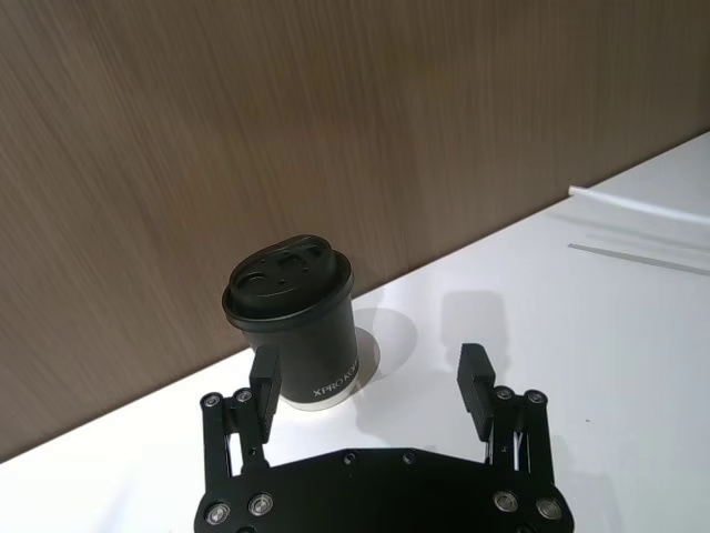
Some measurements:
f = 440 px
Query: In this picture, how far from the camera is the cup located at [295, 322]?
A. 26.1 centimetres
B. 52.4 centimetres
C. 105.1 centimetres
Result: A. 26.1 centimetres
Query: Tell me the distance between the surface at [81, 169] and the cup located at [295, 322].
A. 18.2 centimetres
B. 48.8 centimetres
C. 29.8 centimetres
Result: A. 18.2 centimetres
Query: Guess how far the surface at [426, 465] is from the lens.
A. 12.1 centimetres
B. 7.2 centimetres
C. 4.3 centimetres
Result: A. 12.1 centimetres
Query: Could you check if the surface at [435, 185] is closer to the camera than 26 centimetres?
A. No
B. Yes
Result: A. No
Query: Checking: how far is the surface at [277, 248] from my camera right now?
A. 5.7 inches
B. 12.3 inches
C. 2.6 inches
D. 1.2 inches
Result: B. 12.3 inches
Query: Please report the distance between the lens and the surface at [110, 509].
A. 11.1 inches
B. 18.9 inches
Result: A. 11.1 inches
